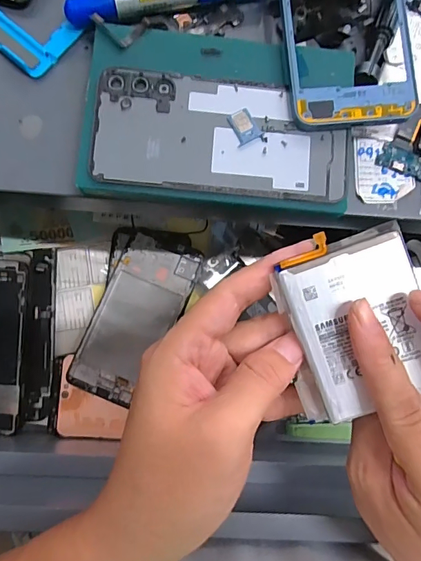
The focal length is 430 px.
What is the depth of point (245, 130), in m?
0.258
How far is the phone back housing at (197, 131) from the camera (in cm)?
26.0
